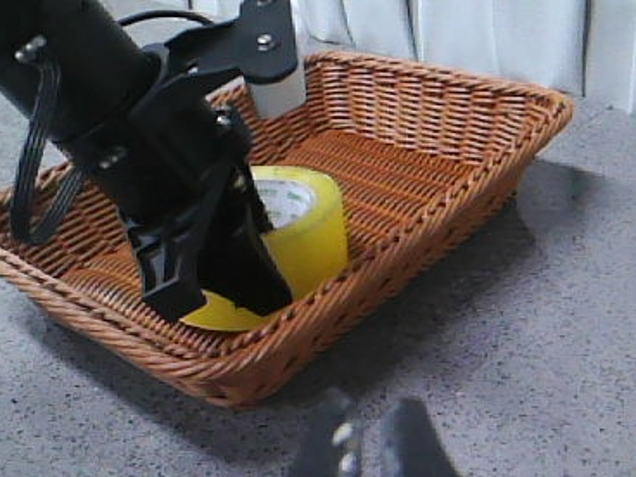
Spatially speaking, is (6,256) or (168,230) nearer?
(168,230)

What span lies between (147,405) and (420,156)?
11.16 inches

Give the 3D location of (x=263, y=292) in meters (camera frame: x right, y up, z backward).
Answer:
(-0.027, -0.027, -0.427)

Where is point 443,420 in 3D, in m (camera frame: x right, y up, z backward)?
(0.061, -0.089, -0.413)

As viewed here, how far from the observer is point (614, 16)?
2.206 feet

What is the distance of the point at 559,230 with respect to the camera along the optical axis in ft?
1.79

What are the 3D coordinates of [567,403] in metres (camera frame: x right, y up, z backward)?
(0.123, -0.081, -0.412)

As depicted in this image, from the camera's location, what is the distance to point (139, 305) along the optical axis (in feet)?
1.65

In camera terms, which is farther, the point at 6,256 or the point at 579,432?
the point at 6,256

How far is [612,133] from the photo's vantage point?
649 mm

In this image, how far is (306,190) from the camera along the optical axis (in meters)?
0.49

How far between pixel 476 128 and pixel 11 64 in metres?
0.35

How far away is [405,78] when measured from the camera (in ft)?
2.07

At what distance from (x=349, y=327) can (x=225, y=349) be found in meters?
0.12

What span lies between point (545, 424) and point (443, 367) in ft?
0.21

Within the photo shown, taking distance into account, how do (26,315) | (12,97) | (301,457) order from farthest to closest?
1. (26,315)
2. (12,97)
3. (301,457)

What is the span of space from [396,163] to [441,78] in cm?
7.0

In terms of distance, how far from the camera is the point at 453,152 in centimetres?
61.7

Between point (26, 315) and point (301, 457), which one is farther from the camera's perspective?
point (26, 315)

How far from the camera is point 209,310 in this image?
0.46 m

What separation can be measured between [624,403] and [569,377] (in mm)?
30

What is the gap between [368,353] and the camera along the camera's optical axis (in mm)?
460

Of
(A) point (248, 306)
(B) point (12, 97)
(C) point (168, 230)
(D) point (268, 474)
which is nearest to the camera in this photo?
(B) point (12, 97)
